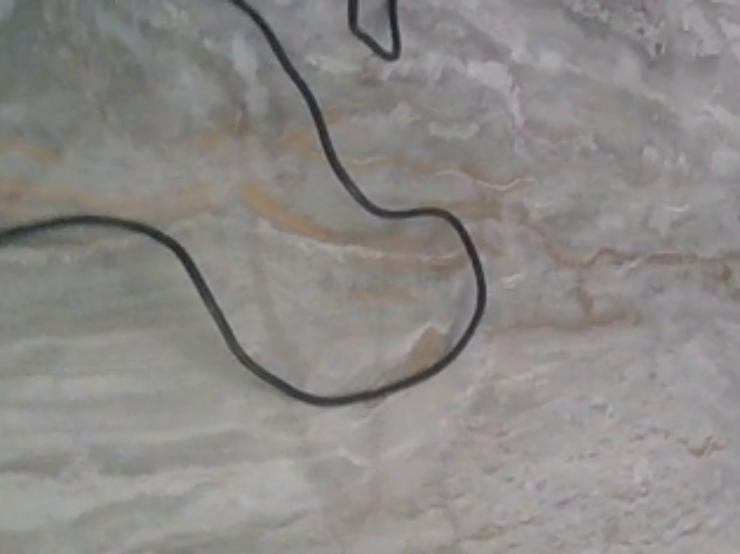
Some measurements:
the spot at pixel (x=597, y=95) camera depth (inches): 9.3
the spot at pixel (x=475, y=203) distance from lens (inches): 8.4
estimated depth of the spot at pixel (x=252, y=198) (inches): 7.5
the spot at pixel (x=8, y=271) camera range (inches): 6.6
the spot at pixel (x=252, y=198) to the spot at pixel (x=8, y=271) straight line (inches): 1.9
